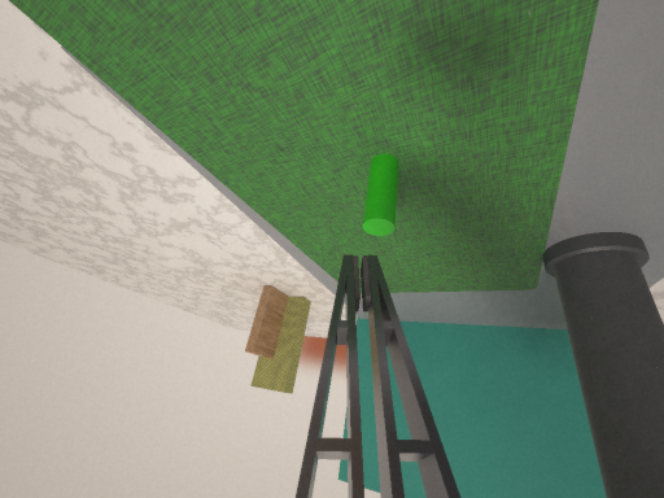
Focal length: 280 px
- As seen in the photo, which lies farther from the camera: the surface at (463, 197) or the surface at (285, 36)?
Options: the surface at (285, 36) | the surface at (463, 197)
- the surface at (463, 197)
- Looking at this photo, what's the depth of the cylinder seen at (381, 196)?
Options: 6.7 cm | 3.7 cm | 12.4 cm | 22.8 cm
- 22.8 cm
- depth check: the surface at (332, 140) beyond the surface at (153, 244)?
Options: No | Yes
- No
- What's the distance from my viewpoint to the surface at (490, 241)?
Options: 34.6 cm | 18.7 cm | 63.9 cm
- 34.6 cm
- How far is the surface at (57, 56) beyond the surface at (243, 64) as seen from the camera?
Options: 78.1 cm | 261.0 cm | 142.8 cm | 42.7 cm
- 78.1 cm
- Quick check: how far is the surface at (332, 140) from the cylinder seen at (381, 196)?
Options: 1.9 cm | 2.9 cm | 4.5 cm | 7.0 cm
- 7.0 cm
